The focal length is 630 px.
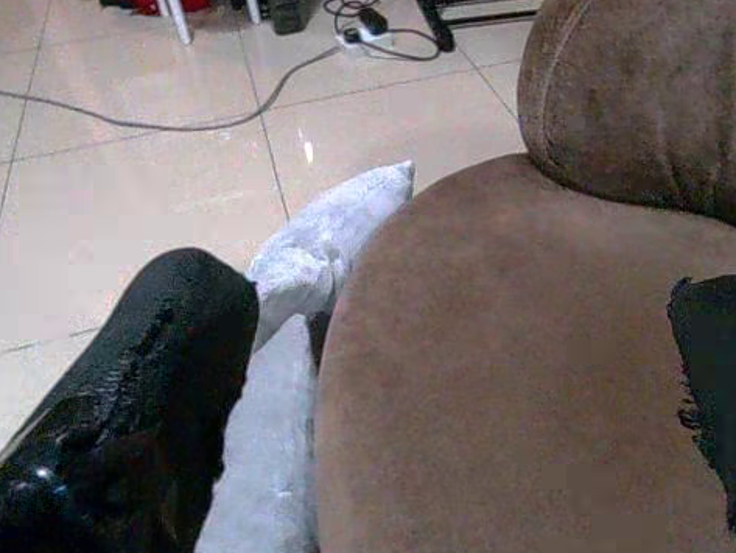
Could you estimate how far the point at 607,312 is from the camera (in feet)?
1.729

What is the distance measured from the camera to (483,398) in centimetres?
48.2

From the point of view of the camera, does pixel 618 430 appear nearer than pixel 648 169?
Yes

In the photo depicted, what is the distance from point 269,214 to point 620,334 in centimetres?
87.9

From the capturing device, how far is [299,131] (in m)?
1.458

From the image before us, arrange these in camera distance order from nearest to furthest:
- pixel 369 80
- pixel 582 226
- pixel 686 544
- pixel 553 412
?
pixel 686 544 → pixel 553 412 → pixel 582 226 → pixel 369 80

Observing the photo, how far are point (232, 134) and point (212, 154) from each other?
0.273ft

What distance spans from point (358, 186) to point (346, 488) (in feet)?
1.234

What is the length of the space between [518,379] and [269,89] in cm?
129.5

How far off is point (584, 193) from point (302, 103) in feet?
3.336

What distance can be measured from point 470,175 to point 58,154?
114.3 cm

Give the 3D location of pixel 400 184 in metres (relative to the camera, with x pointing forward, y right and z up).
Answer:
(0.762, 0.040, 0.112)

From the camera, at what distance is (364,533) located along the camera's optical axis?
0.448 m

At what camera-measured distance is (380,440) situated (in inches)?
19.03

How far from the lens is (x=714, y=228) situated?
0.619 meters

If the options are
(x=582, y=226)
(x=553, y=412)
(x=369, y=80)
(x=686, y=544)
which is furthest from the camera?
(x=369, y=80)

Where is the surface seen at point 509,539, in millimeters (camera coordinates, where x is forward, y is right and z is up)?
(416, 92, -170)

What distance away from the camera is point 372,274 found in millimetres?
613

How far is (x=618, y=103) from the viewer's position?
59.1cm

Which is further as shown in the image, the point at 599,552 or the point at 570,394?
the point at 570,394

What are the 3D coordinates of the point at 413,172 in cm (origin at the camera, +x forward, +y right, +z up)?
(78.9, 5.7, 13.1)

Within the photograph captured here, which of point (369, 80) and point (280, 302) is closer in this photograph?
point (280, 302)

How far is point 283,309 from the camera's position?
0.650 meters
